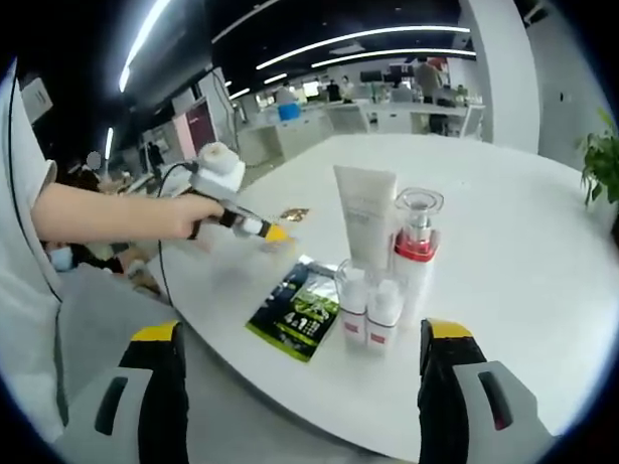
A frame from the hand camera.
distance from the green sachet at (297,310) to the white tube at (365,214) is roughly eighteen centimetres
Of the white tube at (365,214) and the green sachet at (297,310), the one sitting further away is the green sachet.
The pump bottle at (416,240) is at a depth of sixteen centimetres.
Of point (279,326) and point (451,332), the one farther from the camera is point (279,326).
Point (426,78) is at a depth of two hundred seventy centimetres.
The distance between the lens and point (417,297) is nineteen centimetres.
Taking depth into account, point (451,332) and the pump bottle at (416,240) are ten centimetres apart.
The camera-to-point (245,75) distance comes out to three hundred seventy-nine centimetres.
